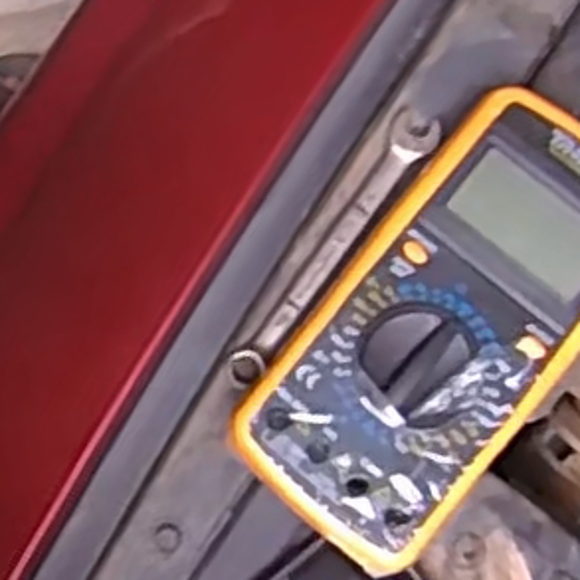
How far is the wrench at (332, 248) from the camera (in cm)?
50.4
